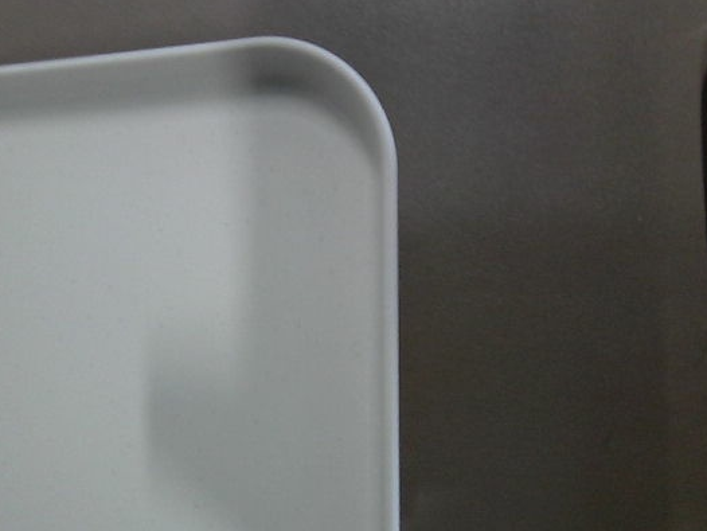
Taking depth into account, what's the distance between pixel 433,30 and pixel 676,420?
approximately 14.1 cm
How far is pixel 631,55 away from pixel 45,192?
approximately 19.1 cm
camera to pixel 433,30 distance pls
approximately 19.9 cm
